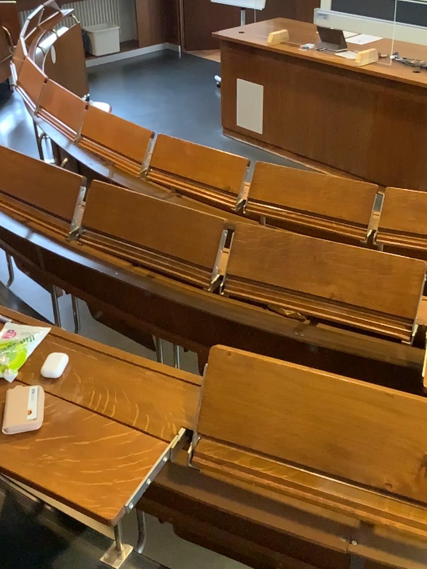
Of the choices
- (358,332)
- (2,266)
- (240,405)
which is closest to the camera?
(240,405)

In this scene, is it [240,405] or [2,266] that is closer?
[240,405]

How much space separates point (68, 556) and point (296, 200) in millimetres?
1573

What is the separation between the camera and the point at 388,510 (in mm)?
1146

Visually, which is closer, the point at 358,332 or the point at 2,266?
the point at 358,332

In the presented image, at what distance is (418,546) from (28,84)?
371 cm

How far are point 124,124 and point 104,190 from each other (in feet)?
3.59

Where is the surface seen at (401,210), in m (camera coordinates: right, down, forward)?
(0.71, -0.28, 2.64)

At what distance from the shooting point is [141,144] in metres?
3.30

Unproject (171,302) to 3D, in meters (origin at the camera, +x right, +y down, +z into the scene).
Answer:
(-0.15, 0.06, 2.42)

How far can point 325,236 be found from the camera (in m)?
2.82

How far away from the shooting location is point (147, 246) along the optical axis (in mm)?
2238

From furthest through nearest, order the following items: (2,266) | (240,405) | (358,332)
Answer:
(2,266) > (358,332) > (240,405)

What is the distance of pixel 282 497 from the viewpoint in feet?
4.06

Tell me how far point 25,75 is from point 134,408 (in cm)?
339

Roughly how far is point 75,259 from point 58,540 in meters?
0.96

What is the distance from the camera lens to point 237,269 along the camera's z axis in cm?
206

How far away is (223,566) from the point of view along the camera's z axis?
2.19m

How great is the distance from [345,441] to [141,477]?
353 millimetres

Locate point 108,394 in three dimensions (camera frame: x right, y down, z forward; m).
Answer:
(-0.21, 0.21, 1.39)

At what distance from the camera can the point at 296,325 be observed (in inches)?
83.4

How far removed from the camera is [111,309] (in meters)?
2.83
